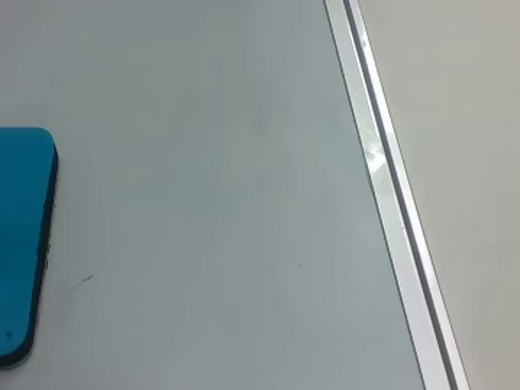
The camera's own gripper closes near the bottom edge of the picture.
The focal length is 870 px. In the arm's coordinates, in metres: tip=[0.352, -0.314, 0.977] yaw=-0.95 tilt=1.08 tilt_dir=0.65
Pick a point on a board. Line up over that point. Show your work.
Board: at (222, 160)
Spot straight below the gripper: below the picture
Error right in the picture ≈ -0.008 m
Error up in the picture ≈ 0.232 m
Picture right, in the arm's axes = (cos(yaw), sin(yaw)) = (cos(-0.95), sin(-0.95)) = (0.582, -0.813)
Picture up, in the arm's axes = (-sin(yaw), cos(yaw)) = (0.813, 0.582)
Move = error right × picture right + error up × picture up = -0.008 × (0.582, -0.813) + 0.232 × (0.813, 0.582) = (0.184, 0.142) m
New position = tip + move = (0.352, -0.314) + (0.184, 0.142) = (0.536, -0.172) m
Distance to move = √(0.184² + 0.142²) = 0.232 m
Lined up already (within 0.02 m)? 0.232 ≥ 0.02, so no
